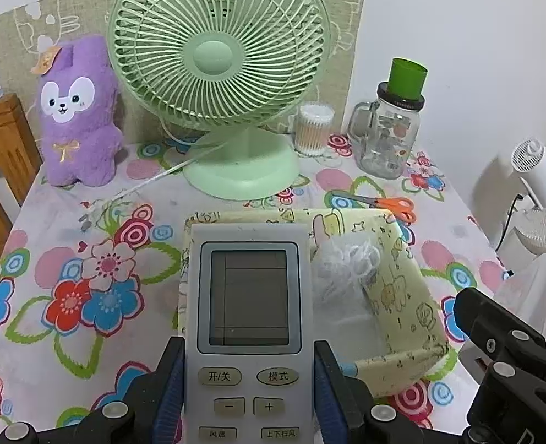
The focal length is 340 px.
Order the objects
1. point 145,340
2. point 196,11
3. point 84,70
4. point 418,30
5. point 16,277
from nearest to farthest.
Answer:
point 196,11, point 145,340, point 16,277, point 84,70, point 418,30

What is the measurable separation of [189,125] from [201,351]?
1.046 feet

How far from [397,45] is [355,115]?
17.5cm

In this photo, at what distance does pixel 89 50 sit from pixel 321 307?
461mm

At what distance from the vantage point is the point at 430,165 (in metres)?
0.573

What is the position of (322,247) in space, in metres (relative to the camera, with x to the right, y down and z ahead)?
(0.044, 0.022, 0.299)

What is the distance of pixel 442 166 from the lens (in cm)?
73.3

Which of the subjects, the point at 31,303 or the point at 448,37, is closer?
the point at 31,303

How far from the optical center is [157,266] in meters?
0.367

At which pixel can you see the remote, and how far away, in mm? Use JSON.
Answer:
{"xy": [249, 370], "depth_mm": 102}

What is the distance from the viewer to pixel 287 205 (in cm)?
45.6

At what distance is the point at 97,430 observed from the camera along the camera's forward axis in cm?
5.8

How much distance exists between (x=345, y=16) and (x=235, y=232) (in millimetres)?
499

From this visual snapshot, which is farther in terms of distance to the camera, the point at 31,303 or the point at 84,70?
the point at 84,70

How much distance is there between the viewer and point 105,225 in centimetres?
40.8

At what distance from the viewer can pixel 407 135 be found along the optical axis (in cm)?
46.3

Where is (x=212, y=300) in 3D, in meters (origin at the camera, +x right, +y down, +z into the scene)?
(-0.021, 0.027, 0.112)

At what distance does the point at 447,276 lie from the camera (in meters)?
0.394
